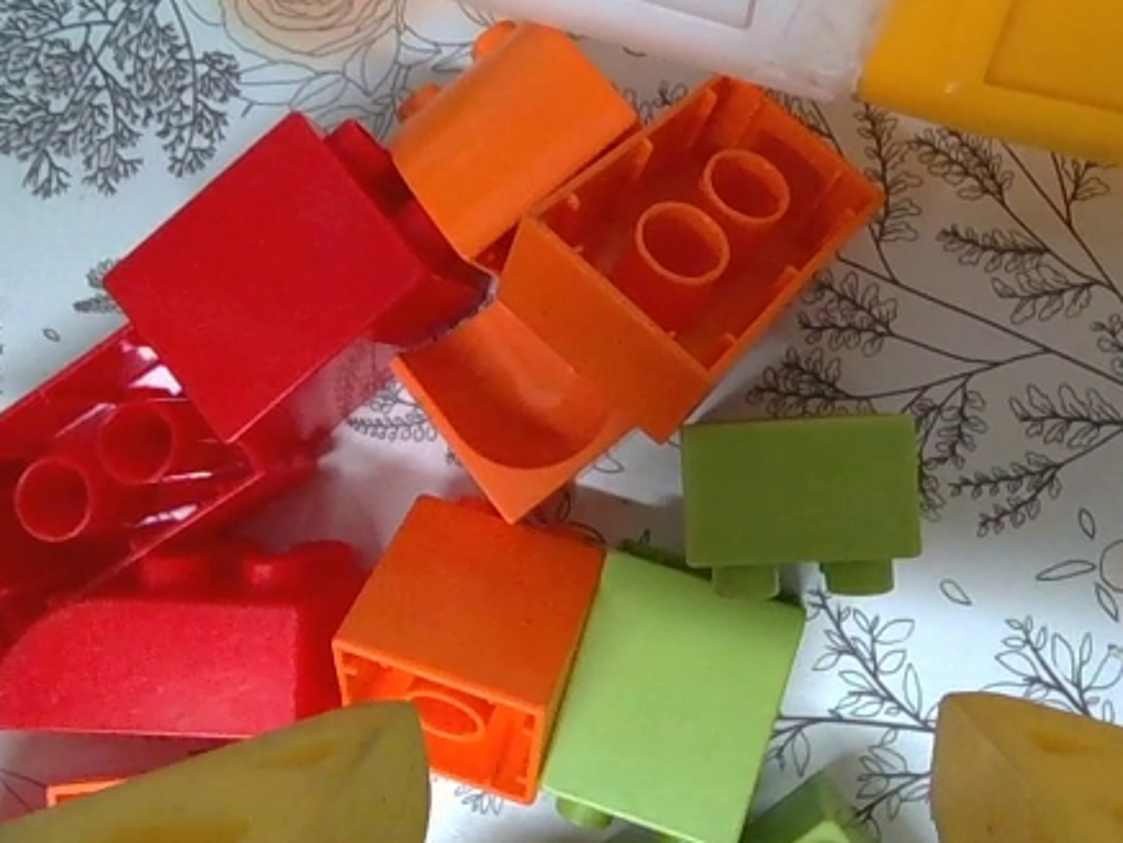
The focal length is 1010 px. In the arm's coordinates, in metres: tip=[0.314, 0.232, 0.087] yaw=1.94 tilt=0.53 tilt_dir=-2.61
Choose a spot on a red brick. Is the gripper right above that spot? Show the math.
Red brick: at (98, 476)
Where the gripper would land: (712, 633)
Offset right in the image ≈ -0.094 m
Offset up in the image ≈ 0.023 m
Image right, in the arm's axes = (cos(yaw), sin(yaw)) = (cos(1.94), sin(1.94)) = (-0.361, 0.933)
Image up, in the arm's axes = (-sin(yaw), cos(yaw)) = (-0.933, -0.361)
Move = offset right * image right + offset up * image up = -0.094 * (-0.361, 0.933) + 0.023 * (-0.933, -0.361) = (0.012, -0.096) m
Target = tip + move = (0.314, 0.232) + (0.012, -0.096) = (0.326, 0.136) m
Length of the move = sqrt(0.012^2 + (-0.096)^2) = 0.097 m
Lined up (within 0.02 m)? 0.097 >= 0.02, so no
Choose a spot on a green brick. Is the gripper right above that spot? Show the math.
Green brick: at (674, 697)
Where the gripper would land: (712, 633)
Offset right in the image ≈ -0.006 m
Offset up in the image ≈ -0.010 m
Image right, in the arm's axes = (cos(yaw), sin(yaw)) = (cos(1.94), sin(1.94)) = (-0.361, 0.933)
Image up, in the arm's axes = (-sin(yaw), cos(yaw)) = (-0.933, -0.361)
Move = offset right * image right + offset up * image up = -0.006 * (-0.361, 0.933) + (-0.010) * (-0.933, -0.361) = (0.011, -0.002) m
Target = tip + move = (0.314, 0.232) + (0.011, -0.002) = (0.325, 0.230) m
Length of the move = sqrt(0.011^2 + (-0.002)^2) = 0.011 m
Lined up (within 0.02 m)? 0.011 < 0.02, so yes
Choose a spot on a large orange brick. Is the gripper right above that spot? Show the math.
Large orange brick: at (674, 248)
Where the gripper would land: (712, 633)
Offset right in the image ≈ -0.003 m
Offset up in the image ≈ 0.055 m
Image right, in the arm's axes = (cos(yaw), sin(yaw)) = (cos(1.94), sin(1.94)) = (-0.361, 0.933)
Image up, in the arm's axes = (-sin(yaw), cos(yaw)) = (-0.933, -0.361)
Move = offset right * image right + offset up * image up = -0.003 * (-0.361, 0.933) + 0.055 * (-0.933, -0.361) = (-0.050, -0.023) m
Target = tip + move = (0.314, 0.232) + (-0.050, -0.023) = (0.264, 0.209) m
Length of the move = sqrt((-0.050)^2 + (-0.023)^2) = 0.055 m
Lined up (within 0.02 m)? 0.055 >= 0.02, so no
